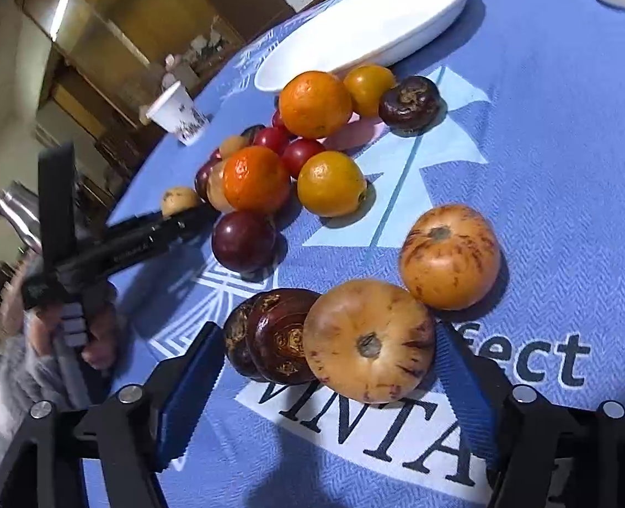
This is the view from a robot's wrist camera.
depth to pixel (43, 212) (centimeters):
18.0
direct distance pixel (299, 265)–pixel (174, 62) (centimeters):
147.5
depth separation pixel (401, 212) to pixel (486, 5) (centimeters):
6.4
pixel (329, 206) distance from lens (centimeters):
17.9
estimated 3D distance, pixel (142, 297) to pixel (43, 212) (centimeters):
14.1
